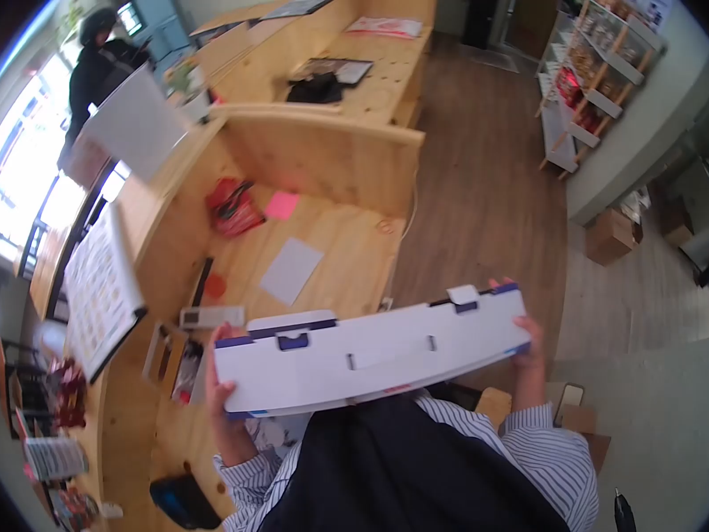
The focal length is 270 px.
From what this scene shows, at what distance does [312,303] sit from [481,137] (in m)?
1.939

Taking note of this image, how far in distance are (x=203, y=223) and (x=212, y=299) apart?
0.199m

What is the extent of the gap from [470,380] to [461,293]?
1.044m

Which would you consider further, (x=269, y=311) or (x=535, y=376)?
(x=269, y=311)

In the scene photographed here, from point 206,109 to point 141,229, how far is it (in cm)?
30.1

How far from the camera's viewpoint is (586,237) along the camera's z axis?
53.53 inches

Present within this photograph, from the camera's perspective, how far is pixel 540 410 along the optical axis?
310 millimetres

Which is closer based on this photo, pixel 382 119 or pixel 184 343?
pixel 184 343

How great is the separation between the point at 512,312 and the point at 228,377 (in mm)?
397

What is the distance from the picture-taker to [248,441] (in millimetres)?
317

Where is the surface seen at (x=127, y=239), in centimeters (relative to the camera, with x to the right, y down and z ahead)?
(-43.1, -5.6, 38.0)

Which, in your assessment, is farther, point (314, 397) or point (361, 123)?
point (361, 123)

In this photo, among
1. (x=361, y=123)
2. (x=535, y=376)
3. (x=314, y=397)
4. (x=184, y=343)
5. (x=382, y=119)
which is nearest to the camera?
(x=314, y=397)

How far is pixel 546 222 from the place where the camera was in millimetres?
1559

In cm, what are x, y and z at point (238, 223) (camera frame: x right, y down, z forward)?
(-29.8, -11.1, 65.0)

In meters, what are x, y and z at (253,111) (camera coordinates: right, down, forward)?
(-0.210, -0.318, 0.470)

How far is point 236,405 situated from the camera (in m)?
0.278

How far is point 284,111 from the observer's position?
0.460 m

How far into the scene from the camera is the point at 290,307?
613 millimetres

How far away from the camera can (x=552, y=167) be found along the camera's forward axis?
1.572 metres

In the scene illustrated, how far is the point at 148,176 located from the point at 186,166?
9.4 cm

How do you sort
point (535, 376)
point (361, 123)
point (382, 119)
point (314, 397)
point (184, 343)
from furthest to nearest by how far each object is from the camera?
point (382, 119), point (184, 343), point (361, 123), point (535, 376), point (314, 397)

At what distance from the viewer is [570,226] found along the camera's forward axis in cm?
147.5
